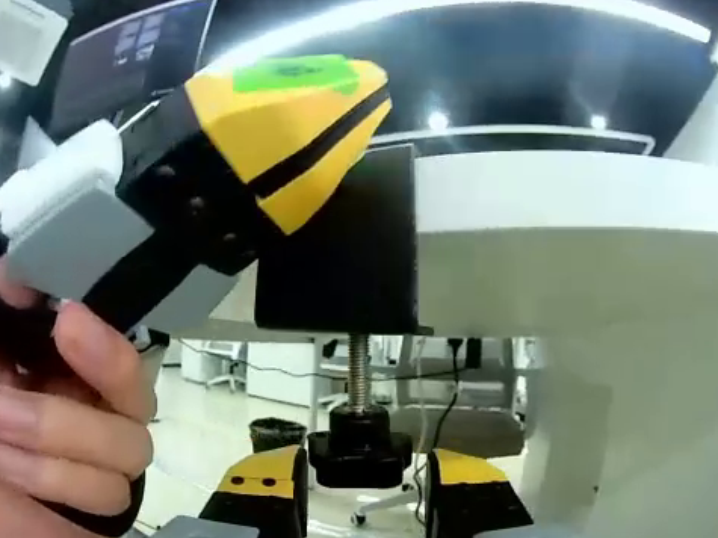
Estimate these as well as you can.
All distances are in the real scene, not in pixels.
* **range the spot at (431, 102) to the spot at (600, 112):** 184.5cm
* **the spot at (614, 179) → the spot at (345, 250) length:** 8.5cm
* **the spot at (372, 423) observed depth:** 9.8cm
* **spatial distance the spot at (461, 138) to the spot at (212, 298):** 349.4cm
* **nearer item, the spot at (461, 138) vs the spot at (345, 250):** the spot at (345, 250)
* **the spot at (212, 298) distance from lens:** 9.5cm
